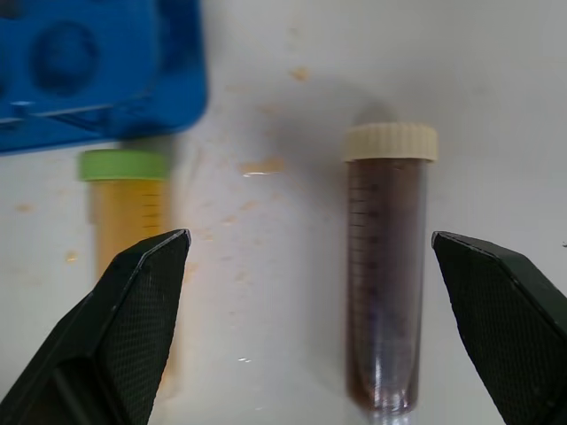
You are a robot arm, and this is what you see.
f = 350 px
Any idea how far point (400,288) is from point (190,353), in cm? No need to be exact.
Roughly 10 cm in a straight line.
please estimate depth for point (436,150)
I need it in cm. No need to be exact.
Roughly 14 cm.
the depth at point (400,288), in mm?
132 mm.
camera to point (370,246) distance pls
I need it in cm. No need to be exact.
It's 13 cm away.
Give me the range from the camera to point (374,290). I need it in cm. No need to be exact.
Maybe 14 cm.
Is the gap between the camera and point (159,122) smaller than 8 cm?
Nope.
